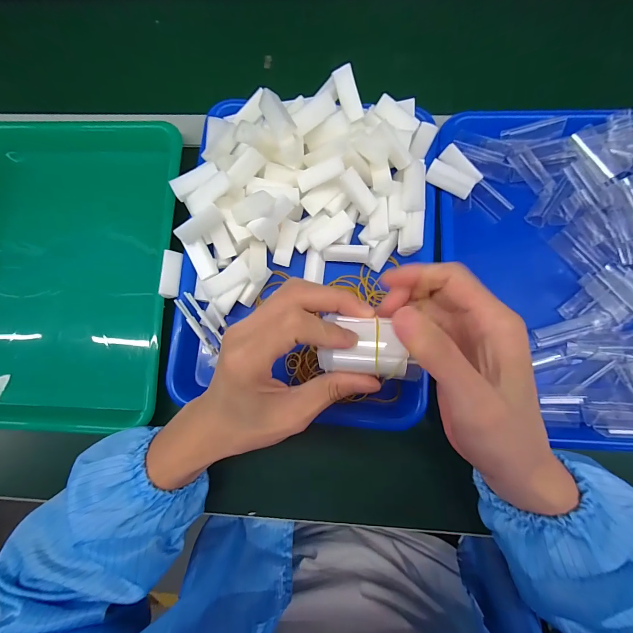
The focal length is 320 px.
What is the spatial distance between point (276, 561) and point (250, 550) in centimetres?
3.0

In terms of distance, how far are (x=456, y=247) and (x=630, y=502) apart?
9.91 inches

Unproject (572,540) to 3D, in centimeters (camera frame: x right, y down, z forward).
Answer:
(14.9, 13.1, 19.0)

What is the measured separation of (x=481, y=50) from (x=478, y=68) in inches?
2.73

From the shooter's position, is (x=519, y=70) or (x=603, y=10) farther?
(x=519, y=70)

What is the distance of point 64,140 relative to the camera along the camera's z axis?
428 millimetres

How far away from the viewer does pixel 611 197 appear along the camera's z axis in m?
0.31

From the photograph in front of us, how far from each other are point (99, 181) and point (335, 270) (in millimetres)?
409

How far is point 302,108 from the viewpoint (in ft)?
1.00

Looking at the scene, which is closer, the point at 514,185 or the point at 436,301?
the point at 436,301

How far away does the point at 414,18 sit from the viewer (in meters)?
1.58

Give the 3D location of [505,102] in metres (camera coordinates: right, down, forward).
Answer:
(0.931, -1.052, 1.648)

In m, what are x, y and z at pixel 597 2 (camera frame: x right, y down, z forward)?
(1.032, -1.154, 1.247)

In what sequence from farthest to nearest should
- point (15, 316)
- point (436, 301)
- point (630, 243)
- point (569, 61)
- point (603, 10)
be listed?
1. point (569, 61)
2. point (603, 10)
3. point (15, 316)
4. point (630, 243)
5. point (436, 301)

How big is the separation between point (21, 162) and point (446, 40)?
1954 millimetres

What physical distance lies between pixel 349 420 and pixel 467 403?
0.515 ft

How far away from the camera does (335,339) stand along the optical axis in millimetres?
176

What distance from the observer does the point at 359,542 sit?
1.361 feet

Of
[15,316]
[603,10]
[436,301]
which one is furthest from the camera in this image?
[603,10]

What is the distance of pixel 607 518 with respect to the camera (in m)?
0.19

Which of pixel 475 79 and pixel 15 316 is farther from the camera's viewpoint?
pixel 475 79

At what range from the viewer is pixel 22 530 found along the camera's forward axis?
0.26 meters

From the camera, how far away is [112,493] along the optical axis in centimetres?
23.4
